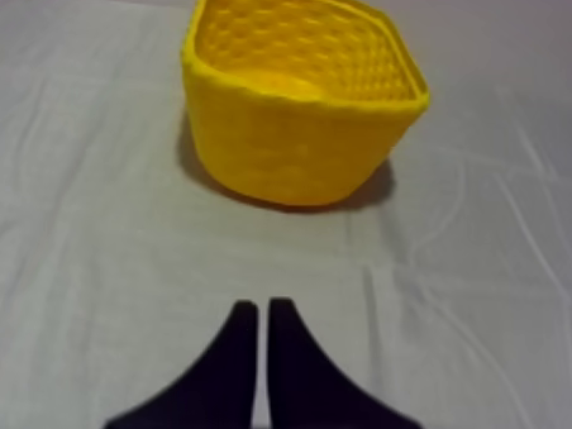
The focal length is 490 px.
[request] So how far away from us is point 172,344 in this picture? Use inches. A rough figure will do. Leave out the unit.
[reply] 11
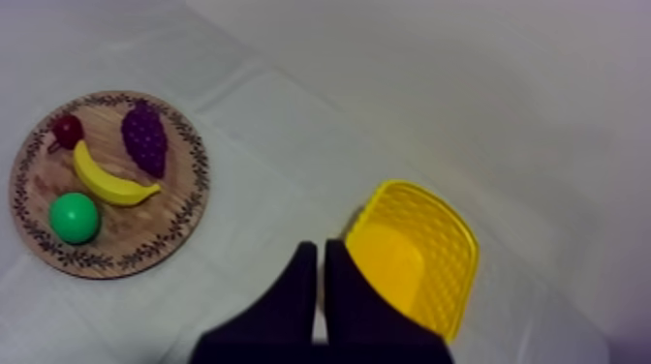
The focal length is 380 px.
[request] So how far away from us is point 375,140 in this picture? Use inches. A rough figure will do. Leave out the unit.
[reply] 26
